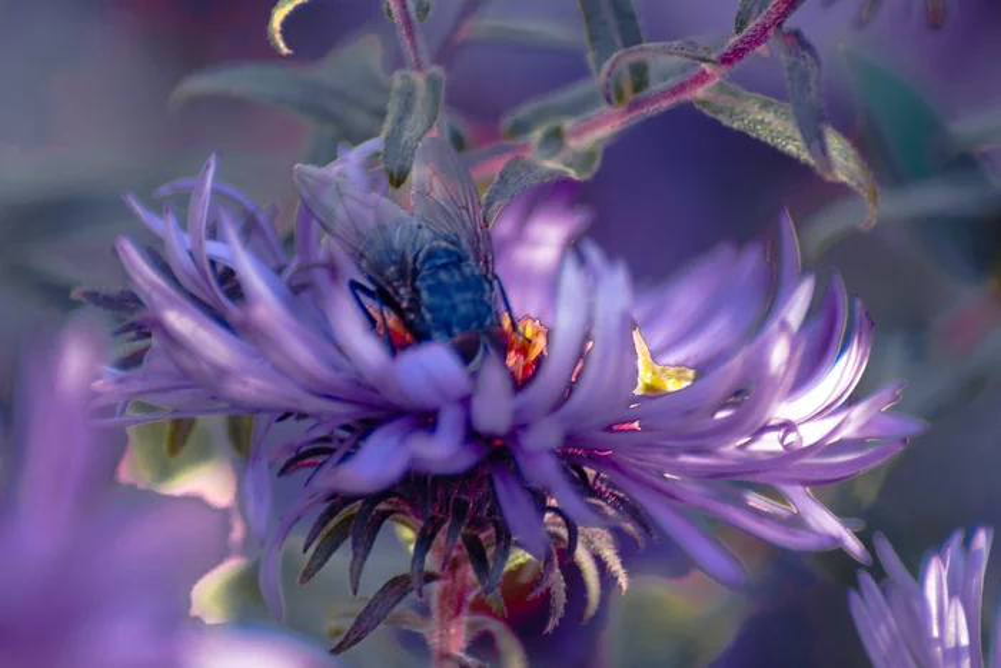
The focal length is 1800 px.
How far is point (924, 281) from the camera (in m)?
0.118
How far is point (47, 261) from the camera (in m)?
0.100
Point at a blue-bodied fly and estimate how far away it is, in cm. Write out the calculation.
Location: (419, 249)
Endpoints: (308, 166), (505, 346)
Size in pixels = √((505 - 308)² + (346 - 166)²) = 267 px
Physical size ≈ 1.2 cm
Distance = focal length × physical size / size in pixels = 1800 × 1.2 / 267 = 8.1 cm
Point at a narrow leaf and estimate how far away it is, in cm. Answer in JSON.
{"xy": [788, 136], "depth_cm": 8.7}
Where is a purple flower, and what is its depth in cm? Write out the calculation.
Location: (525, 409)
Endpoints: (85, 295), (914, 432)
Size in pixels = √((914 - 85)² + (432 - 295)²) = 840 px
Physical size ≈ 3.4 cm
Distance = focal length × physical size / size in pixels = 1800 × 3.4 / 840 = 7.3 cm
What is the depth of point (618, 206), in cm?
12.7
